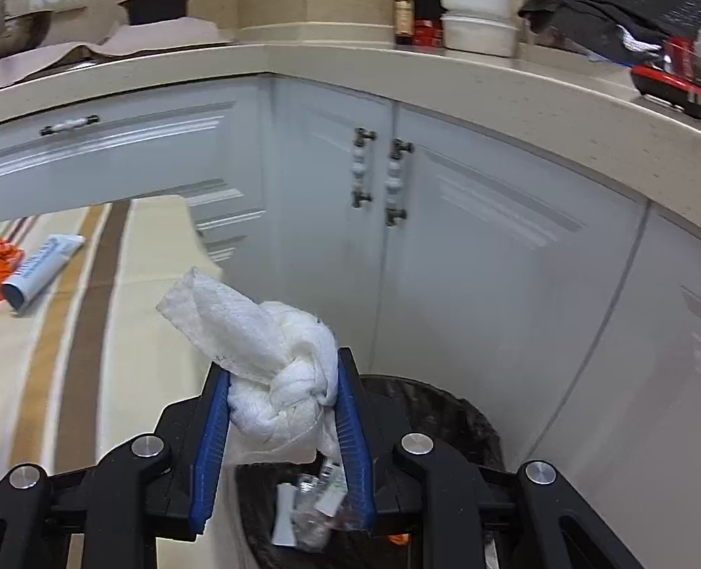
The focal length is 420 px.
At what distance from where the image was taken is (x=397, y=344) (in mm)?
652

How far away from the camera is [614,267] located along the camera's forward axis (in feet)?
1.008

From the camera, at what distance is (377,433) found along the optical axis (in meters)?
0.088

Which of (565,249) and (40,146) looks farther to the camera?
(40,146)

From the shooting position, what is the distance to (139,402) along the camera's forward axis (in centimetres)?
22.2

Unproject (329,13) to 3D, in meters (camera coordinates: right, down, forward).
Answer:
(-0.026, -0.622, 0.810)

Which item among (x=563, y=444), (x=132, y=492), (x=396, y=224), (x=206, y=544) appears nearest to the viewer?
(x=132, y=492)

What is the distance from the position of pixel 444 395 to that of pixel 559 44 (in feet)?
2.586

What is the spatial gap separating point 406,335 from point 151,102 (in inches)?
24.34

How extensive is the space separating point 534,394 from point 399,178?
30.6 cm

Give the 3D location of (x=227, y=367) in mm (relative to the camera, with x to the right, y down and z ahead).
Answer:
(-35, 24, 113)

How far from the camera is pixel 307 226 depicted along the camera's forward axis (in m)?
0.826

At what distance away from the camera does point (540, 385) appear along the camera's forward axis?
412 millimetres

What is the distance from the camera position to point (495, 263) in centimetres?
43.4

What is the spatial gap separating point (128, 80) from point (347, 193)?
449 millimetres

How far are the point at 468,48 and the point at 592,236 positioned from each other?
0.661 meters

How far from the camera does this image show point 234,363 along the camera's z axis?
0.112m

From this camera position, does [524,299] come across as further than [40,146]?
No

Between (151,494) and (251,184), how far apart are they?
87.0 cm

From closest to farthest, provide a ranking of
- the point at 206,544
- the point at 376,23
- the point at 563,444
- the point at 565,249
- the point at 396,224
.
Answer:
the point at 206,544 < the point at 565,249 < the point at 563,444 < the point at 396,224 < the point at 376,23

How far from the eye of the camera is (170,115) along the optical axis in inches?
27.55

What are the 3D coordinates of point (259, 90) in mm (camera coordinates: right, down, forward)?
(-175, -395, 767)

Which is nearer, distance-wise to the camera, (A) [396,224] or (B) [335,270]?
(A) [396,224]
